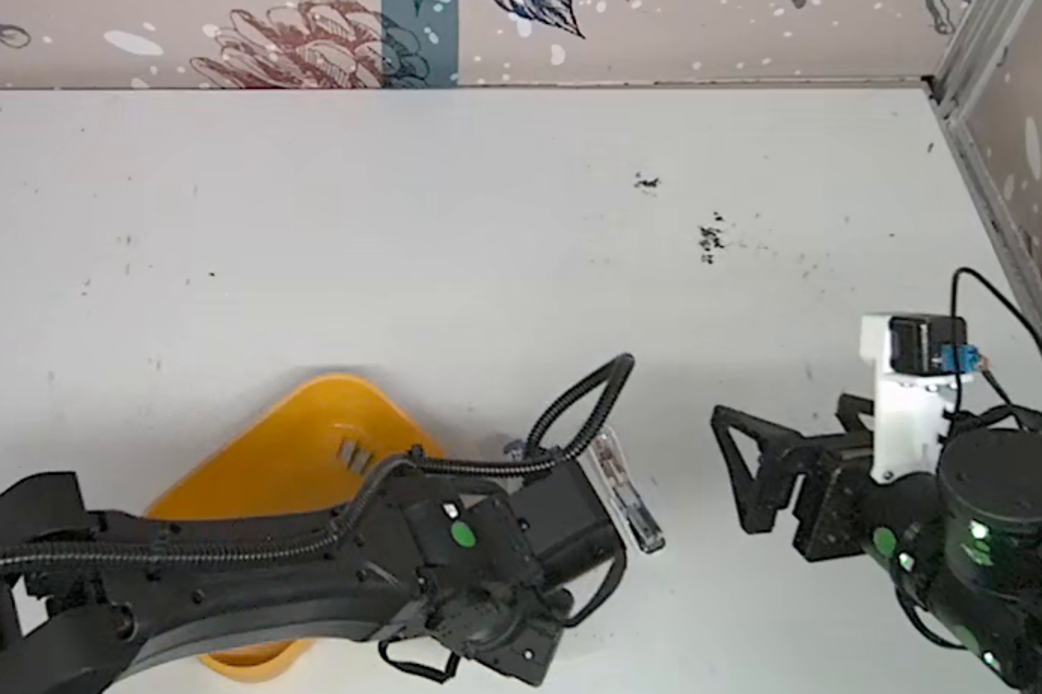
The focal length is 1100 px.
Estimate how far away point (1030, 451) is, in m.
0.505
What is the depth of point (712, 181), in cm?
115.6
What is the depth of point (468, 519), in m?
0.611
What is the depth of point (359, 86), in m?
1.279
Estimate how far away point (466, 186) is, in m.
1.161
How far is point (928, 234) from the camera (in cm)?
111.3
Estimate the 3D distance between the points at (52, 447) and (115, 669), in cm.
58.6
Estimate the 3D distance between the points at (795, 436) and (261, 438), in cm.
45.4
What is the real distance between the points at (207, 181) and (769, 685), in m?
0.694
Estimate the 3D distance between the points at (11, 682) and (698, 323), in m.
0.800
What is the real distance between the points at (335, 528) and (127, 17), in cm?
78.8
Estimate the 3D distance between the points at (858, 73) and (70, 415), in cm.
94.4
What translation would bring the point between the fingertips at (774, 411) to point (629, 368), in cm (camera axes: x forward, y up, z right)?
-1.0, 2.9, -9.5
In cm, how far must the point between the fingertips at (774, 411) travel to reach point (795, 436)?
10.4
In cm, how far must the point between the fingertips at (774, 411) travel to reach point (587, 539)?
15.8
